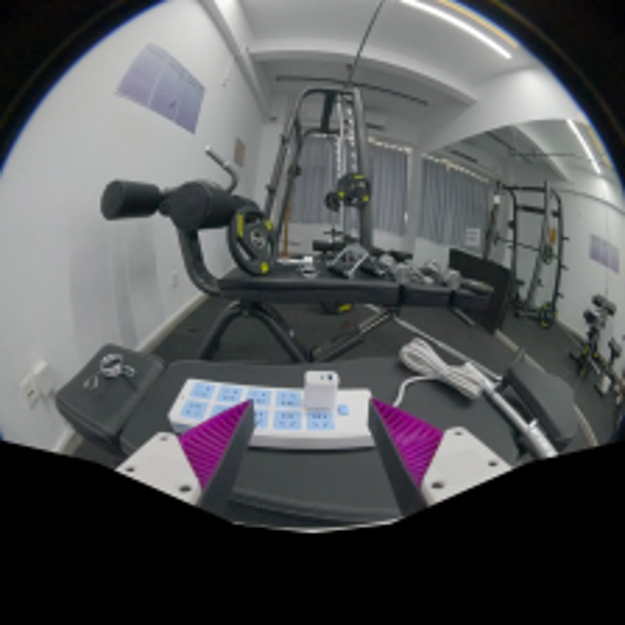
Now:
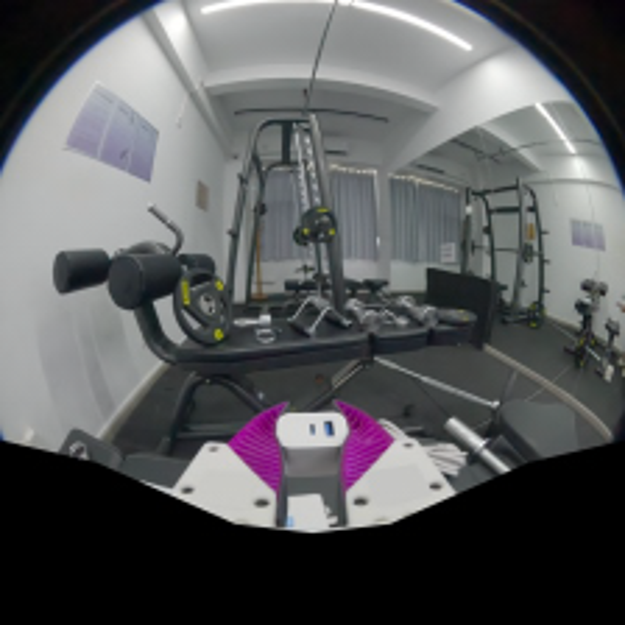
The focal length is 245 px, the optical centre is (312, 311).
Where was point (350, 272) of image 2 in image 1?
[376, 241]
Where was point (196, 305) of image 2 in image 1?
[248, 238]
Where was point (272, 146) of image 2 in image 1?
[311, 113]
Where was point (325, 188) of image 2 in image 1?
[363, 157]
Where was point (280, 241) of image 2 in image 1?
[310, 204]
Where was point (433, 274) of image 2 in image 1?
[456, 255]
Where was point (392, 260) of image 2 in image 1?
[417, 237]
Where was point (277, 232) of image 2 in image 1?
[308, 196]
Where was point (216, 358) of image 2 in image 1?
[261, 287]
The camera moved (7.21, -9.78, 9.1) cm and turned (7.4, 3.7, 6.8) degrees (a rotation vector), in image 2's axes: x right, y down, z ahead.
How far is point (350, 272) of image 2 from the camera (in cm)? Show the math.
Same point in image 1: (376, 241)
Lens distortion: small
Without the rotation = (376, 241) rotated by (-7.4, -3.7, -6.8) degrees = (351, 269)
Shift in y = 269 - 272 = -3 px, too small to triangulate
Estimated depth ≈ 459.8 cm
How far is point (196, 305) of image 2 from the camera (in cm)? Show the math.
Same point in image 1: (248, 238)
Lens distortion: too large to triangulate
Estimated depth ≈ 70.5 cm
